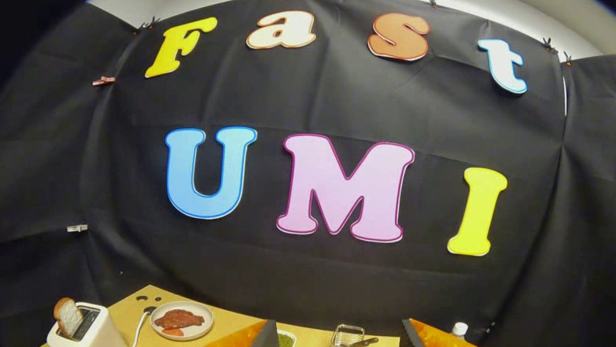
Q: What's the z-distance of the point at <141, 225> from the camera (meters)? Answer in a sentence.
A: The camera sees the point at <141, 225> at a depth of 0.793 meters.
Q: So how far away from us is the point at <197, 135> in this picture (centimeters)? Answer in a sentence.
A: From the viewpoint of this photo, the point at <197, 135> is 74.5 centimeters away.
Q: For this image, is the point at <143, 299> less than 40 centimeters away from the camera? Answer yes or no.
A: No
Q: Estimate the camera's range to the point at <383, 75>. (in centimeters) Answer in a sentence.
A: In this image, the depth of the point at <383, 75> is roughly 66.6 centimeters.
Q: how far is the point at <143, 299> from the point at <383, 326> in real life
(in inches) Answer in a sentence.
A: Between the point at <383, 326> and the point at <143, 299>, the distance is 32.7 inches.
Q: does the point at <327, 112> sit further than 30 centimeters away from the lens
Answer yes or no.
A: Yes
